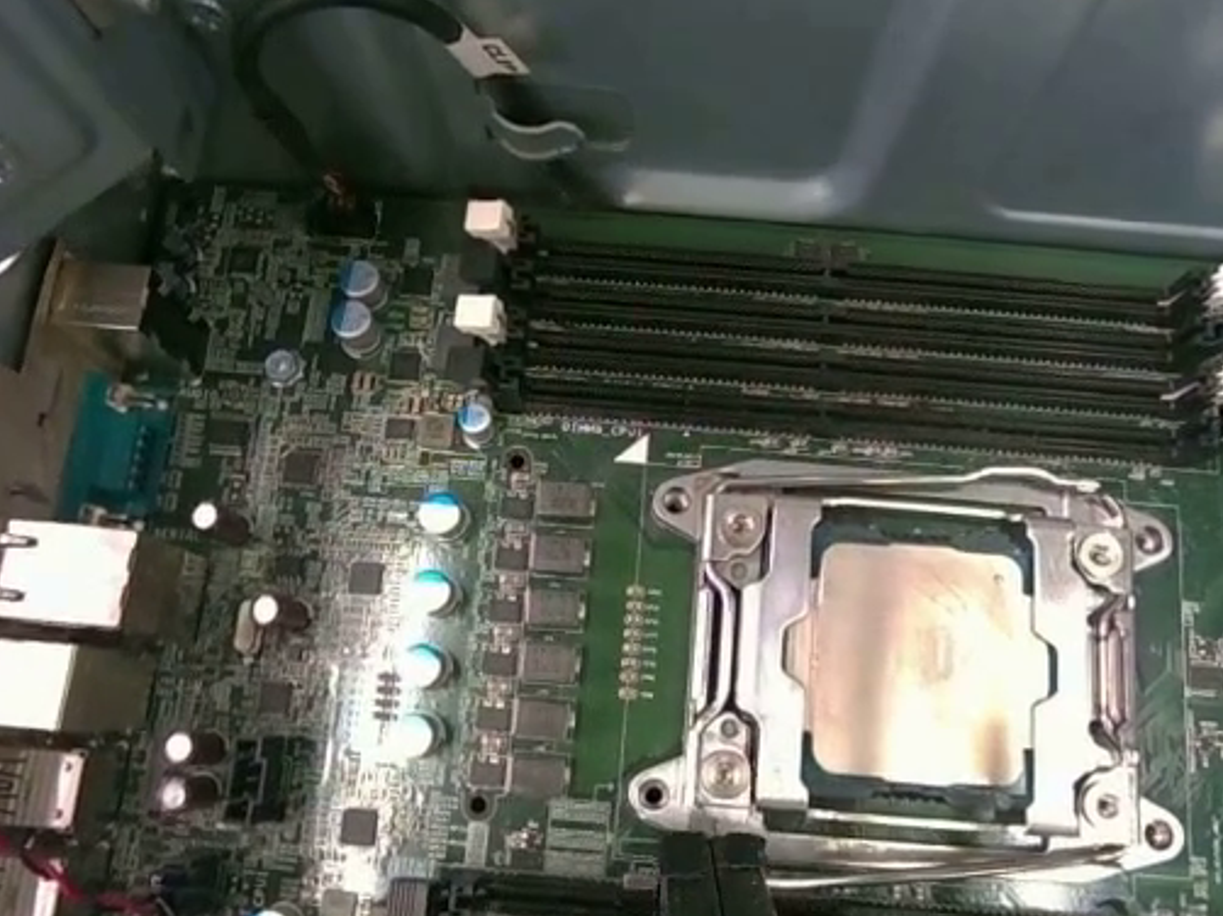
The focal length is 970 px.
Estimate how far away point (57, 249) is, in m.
0.17
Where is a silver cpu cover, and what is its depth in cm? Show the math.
Pixel: (909, 671)
Opposite edges: (903, 867), (922, 476)
Size in pixels = √((922 - 903)² + (867 - 476)²) = 391 px
Real size ≈ 7.4 cm
Distance = focal length · real size / size in pixels = 970 · 7.4 / 391 = 18.4 cm
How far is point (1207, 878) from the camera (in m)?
0.18
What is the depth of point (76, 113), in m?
0.14
